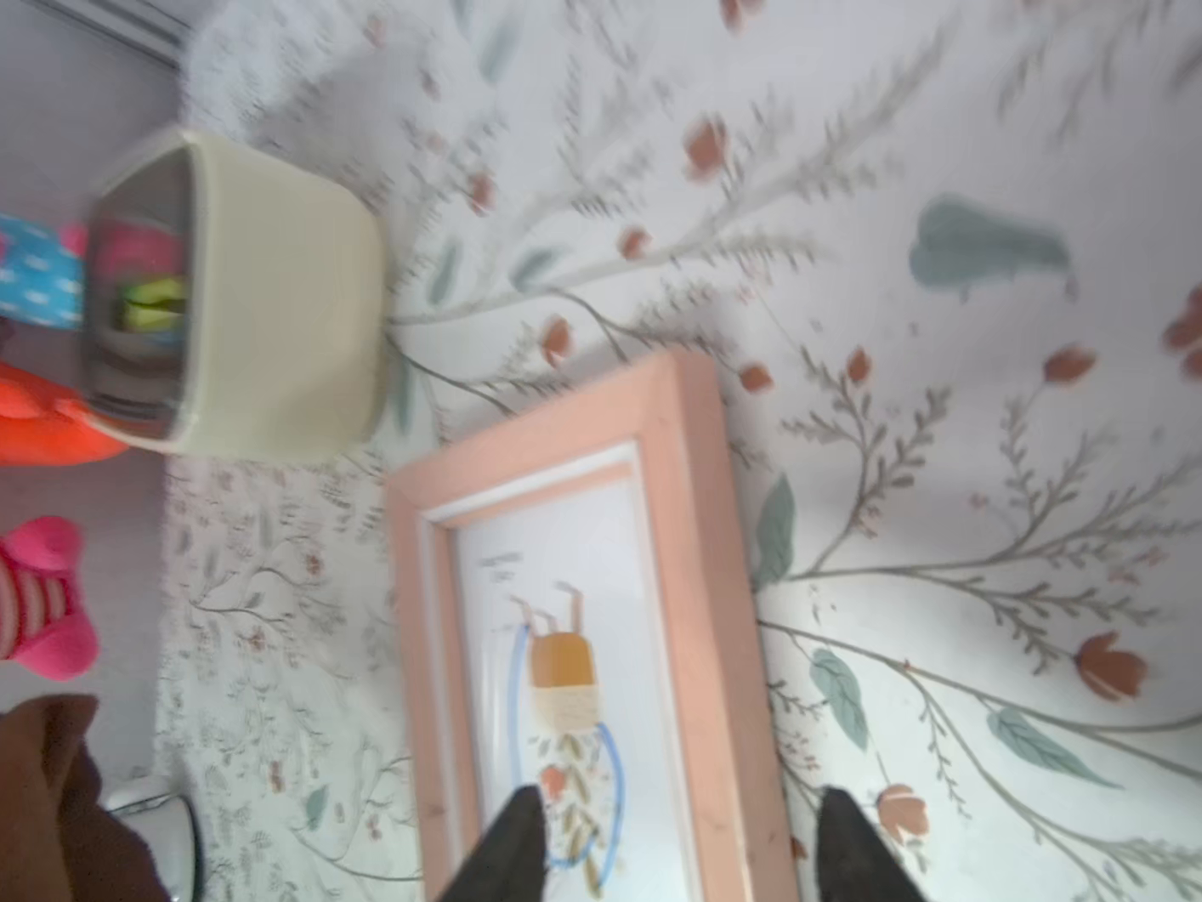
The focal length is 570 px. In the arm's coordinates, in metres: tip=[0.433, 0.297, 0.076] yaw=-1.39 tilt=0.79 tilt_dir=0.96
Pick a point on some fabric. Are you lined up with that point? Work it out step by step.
Fabric: at (1074, 263)
Spot straight below the gripper: (821, 730)
Offset right in the image ≈ 0.055 m
Offset up in the image ≈ 0.097 m
Image right, in the arm's axes = (cos(yaw), sin(yaw)) = (cos(-1.39), sin(-1.39)) = (0.180, -0.984)
Image up, in the arm's axes = (-sin(yaw), cos(yaw)) = (0.984, 0.180)
Move = offset right × image right + offset up × image up = 0.055 × (0.180, -0.984) + 0.097 × (0.984, 0.180) = (0.105, -0.037) m
New position = tip + move = (0.433, 0.297) + (0.105, -0.037) = (0.538, 0.260) m
Length of the move = √(0.105² + (-0.037)²) = 0.111 m
Lined up (within 0.02 m)? 0.111 ≥ 0.02, so no
